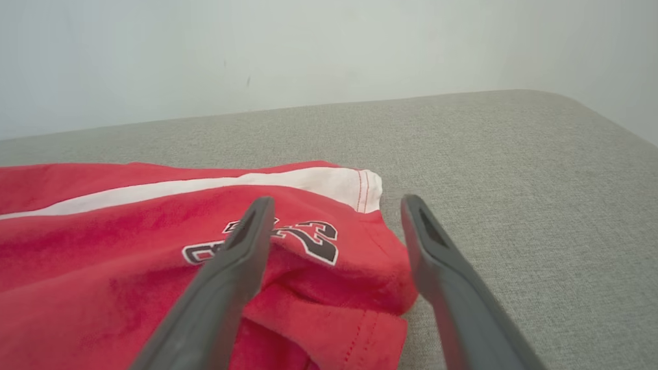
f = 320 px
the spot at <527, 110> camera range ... 37 centimetres
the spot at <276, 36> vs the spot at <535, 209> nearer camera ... The spot at <535, 209>
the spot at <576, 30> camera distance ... 53 centimetres
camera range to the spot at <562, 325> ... 15 centimetres
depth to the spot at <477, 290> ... 7 centimetres
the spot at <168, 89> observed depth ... 60 centimetres
